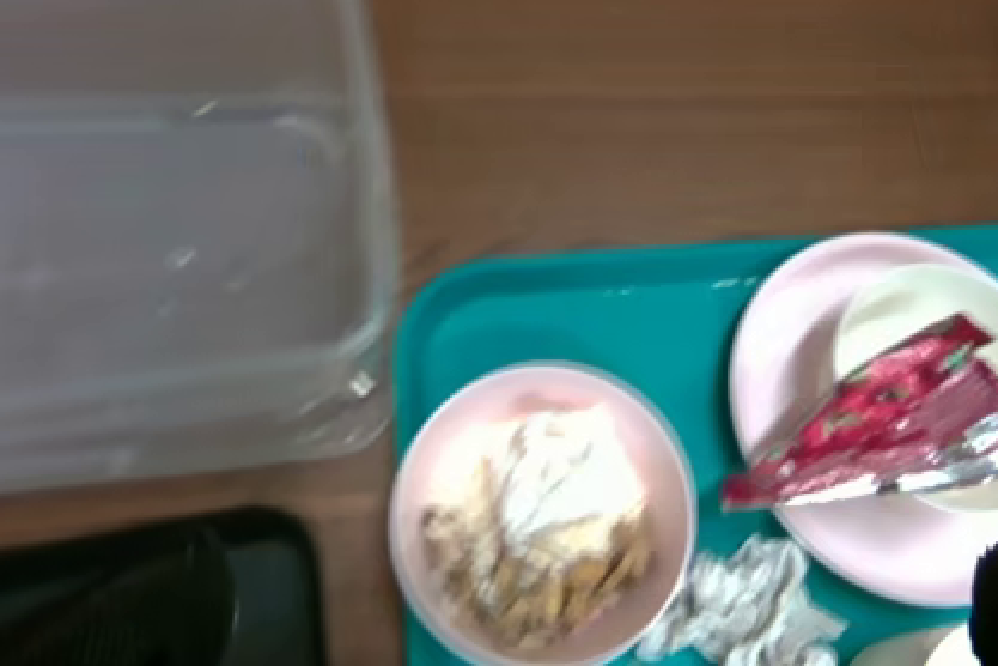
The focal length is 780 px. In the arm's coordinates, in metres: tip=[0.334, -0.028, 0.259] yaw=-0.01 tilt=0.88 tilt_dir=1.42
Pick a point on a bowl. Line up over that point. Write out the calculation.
Bowl: pixel (537, 386)
Going straight down, the gripper lands at: (500, 612)
Error right in the image ≈ 0.009 m
Error up in the image ≈ 0.091 m
Image right, in the arm's axes = (cos(yaw), sin(yaw)) = (cos(-0.01), sin(-0.01)) = (1.000, -0.010)
Image up, in the arm's axes = (-sin(yaw), cos(yaw)) = (0.010, 1.000)
Move = error right · image right + error up · image up = 0.009 · (1.000, -0.010) + 0.091 · (0.010, 1.000) = (0.010, 0.091) m
Goal = tip + move = (0.334, -0.028) + (0.010, 0.091) = (0.344, 0.063) m
Distance to move = √(0.010² + 0.091²) = 0.092 m
Lined up before moving (within 0.02 m)? 0.092 ≥ 0.02, so no
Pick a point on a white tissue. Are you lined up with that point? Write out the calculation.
White tissue: pixel (738, 614)
Going straight down, the gripper lands at: (500, 612)
Error right in the image ≈ 0.099 m
Error up in the image ≈ 0.001 m
Image right, in the arm's axes = (cos(yaw), sin(yaw)) = (cos(-0.01), sin(-0.01)) = (1.000, -0.010)
Image up, in the arm's axes = (-sin(yaw), cos(yaw)) = (0.010, 1.000)
Move = error right · image right + error up · image up = 0.099 · (1.000, -0.010) + 0.001 · (0.010, 1.000) = (0.099, 0.000) m
Goal = tip + move = (0.334, -0.028) + (0.099, 0.000) = (0.433, -0.028) m
Distance to move = √(0.099² + 0.000²) = 0.099 m
Lined up (within 0.02 m)? 0.099 ≥ 0.02, so no
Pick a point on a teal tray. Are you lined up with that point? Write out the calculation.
Teal tray: pixel (628, 312)
Going straight down, the gripper lands at: (500, 612)
Error right in the image ≈ 0.057 m
Error up in the image ≈ 0.145 m
Image right, in the arm's axes = (cos(yaw), sin(yaw)) = (cos(-0.01), sin(-0.01)) = (1.000, -0.010)
Image up, in the arm's axes = (-sin(yaw), cos(yaw)) = (0.010, 1.000)
Move = error right · image right + error up · image up = 0.057 · (1.000, -0.010) + 0.145 · (0.010, 1.000) = (0.058, 0.144) m
Goal = tip + move = (0.334, -0.028) + (0.058, 0.144) = (0.392, 0.116) m
Distance to move = √(0.058² + 0.144²) = 0.155 m
Lined up (within 0.02 m)? 0.155 ≥ 0.02, so no
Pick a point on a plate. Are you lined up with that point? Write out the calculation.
Plate: pixel (903, 547)
Going straight down, the gripper lands at: (500, 612)
Error right in the image ≈ 0.190 m
Error up in the image ≈ 0.032 m
Image right, in the arm's axes = (cos(yaw), sin(yaw)) = (cos(-0.01), sin(-0.01)) = (1.000, -0.010)
Image up, in the arm's axes = (-sin(yaw), cos(yaw)) = (0.010, 1.000)
Move = error right · image right + error up · image up = 0.190 · (1.000, -0.010) + 0.032 · (0.010, 1.000) = (0.190, 0.030) m
Goal = tip + move = (0.334, -0.028) + (0.190, 0.030) = (0.524, 0.002) m
Distance to move = √(0.190² + 0.030²) = 0.192 m
Lined up (within 0.02 m)? 0.192 ≥ 0.02, so no
